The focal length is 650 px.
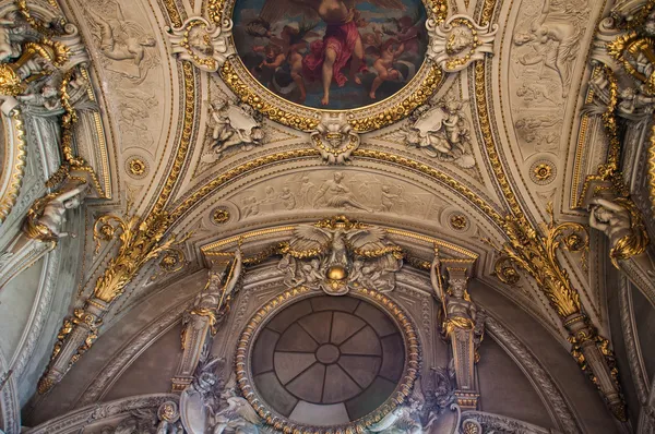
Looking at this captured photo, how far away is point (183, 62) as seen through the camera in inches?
382

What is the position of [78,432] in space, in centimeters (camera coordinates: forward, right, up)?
(792, -304, -263)

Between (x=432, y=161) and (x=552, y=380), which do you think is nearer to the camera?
(x=552, y=380)

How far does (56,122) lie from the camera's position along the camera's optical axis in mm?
9242

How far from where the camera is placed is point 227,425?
822cm

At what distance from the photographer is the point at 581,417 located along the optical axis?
26.7ft

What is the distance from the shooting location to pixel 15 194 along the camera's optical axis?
8094mm

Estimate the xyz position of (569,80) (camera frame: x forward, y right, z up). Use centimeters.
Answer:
(907, 337, 191)

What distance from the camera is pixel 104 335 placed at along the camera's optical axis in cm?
938

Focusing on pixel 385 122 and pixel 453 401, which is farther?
pixel 385 122

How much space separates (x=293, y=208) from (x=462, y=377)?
13.1 feet

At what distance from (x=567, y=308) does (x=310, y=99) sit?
15.9ft

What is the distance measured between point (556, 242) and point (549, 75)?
2371 mm

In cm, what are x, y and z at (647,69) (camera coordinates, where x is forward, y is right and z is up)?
(761, 375, 173)

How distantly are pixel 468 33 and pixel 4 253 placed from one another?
22.2 ft

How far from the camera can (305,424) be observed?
27.9ft

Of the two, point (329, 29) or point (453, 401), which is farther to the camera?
point (329, 29)

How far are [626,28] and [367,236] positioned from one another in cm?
464

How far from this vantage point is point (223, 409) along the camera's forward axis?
8.41m

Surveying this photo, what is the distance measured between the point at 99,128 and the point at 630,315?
781 centimetres

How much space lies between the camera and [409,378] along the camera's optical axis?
28.8 feet
